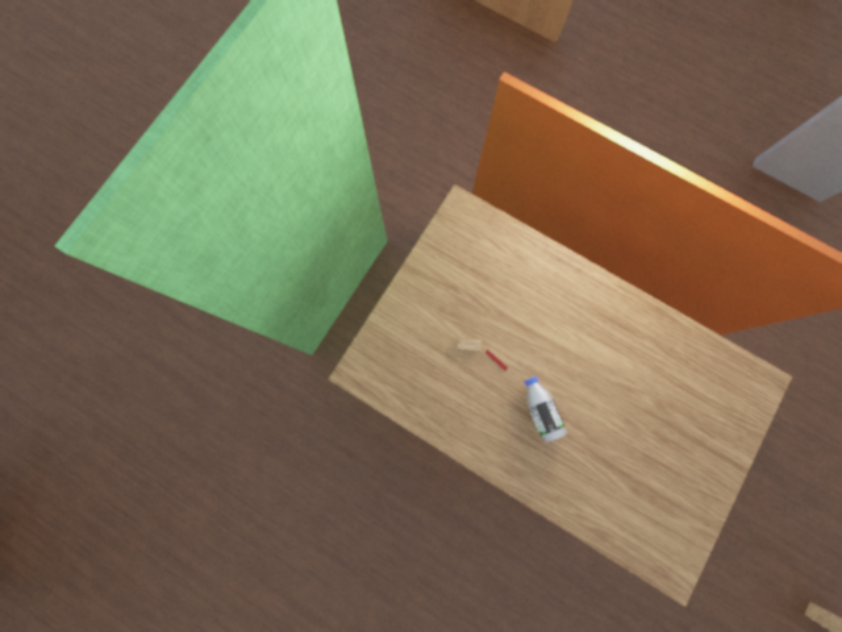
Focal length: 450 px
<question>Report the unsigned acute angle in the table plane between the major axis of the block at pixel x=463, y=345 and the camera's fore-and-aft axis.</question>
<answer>84 degrees.</answer>
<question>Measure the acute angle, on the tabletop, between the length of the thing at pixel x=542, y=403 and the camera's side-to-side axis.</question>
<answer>69 degrees.</answer>
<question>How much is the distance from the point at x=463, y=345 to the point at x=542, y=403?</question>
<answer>8 in.</answer>
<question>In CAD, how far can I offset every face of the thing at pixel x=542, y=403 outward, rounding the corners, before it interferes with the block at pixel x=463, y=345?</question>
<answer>4 in.</answer>
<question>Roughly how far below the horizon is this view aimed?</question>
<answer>79 degrees.</answer>
